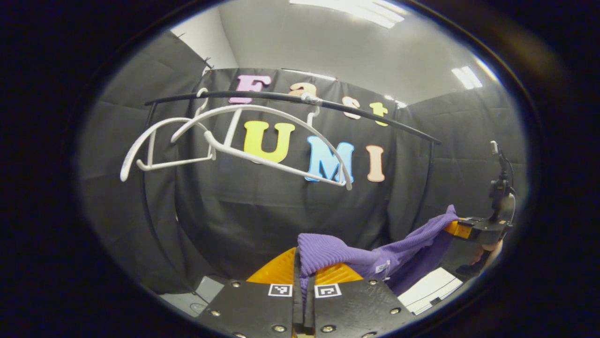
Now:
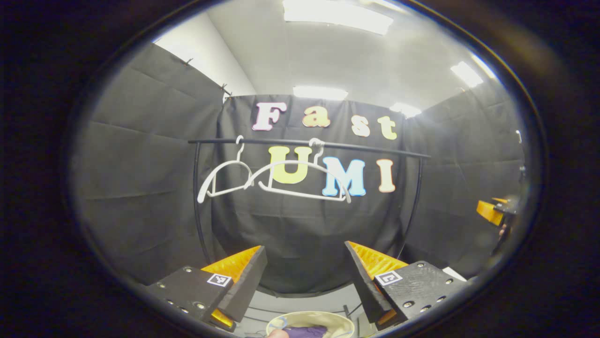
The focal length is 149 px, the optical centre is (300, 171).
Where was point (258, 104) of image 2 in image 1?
[240, 76]
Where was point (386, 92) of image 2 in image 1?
[377, 83]
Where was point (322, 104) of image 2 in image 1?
[311, 81]
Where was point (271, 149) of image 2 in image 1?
[247, 124]
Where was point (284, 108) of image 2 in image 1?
[268, 81]
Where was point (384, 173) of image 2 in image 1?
[374, 161]
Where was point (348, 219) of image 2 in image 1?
[333, 211]
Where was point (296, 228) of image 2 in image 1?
[272, 219]
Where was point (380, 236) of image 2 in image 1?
[365, 231]
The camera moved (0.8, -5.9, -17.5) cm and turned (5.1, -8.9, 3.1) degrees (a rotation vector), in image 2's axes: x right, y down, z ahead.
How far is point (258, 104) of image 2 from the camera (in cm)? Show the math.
Match in image 1: (240, 76)
Lens distortion: too large to triangulate
Depth by eye ≈ 127.7 cm
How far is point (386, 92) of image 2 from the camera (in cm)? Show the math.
Match in image 1: (377, 83)
Lens distortion: too large to triangulate
Depth by eye ≈ 240.1 cm
